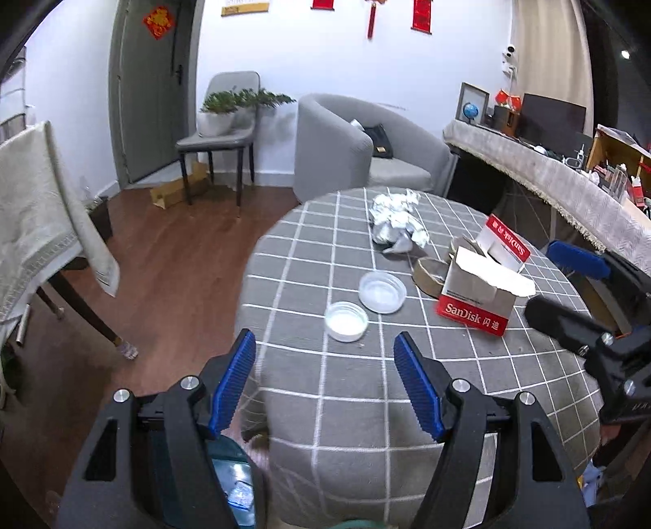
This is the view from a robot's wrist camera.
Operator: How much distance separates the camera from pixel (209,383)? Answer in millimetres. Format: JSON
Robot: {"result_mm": 76}
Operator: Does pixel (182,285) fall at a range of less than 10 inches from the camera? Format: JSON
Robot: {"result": false}
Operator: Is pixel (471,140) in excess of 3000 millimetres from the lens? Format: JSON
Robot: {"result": false}
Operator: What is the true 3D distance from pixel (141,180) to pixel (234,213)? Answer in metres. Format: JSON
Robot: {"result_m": 1.348}
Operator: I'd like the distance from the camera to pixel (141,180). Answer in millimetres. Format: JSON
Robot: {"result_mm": 1756}
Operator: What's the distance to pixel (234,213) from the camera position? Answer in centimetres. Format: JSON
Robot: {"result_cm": 133.6}
